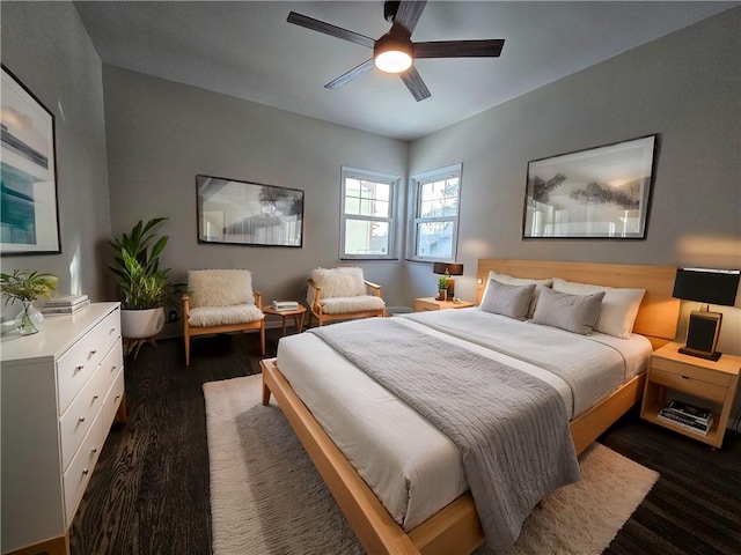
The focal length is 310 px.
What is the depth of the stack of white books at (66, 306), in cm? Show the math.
Edges: (41, 307), (89, 303)
Real span: about 25.2 cm
Span in pixels = sqrt((89 - 41)^2 + (307 - 303)^2) = 48 px
Distance from the camera = focal length * real span / span in pixels = 310 * 25.2 / 48 = 162.8 cm
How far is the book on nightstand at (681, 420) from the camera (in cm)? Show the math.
Edges: (657, 415), (711, 426)
Real span: about 36.4 cm
Span in pixels = sqrt((711 - 657)^2 + (426 - 415)^2) = 55 px
Distance from the camera = focal length * real span / span in pixels = 310 * 36.4 / 55 = 205.2 cm
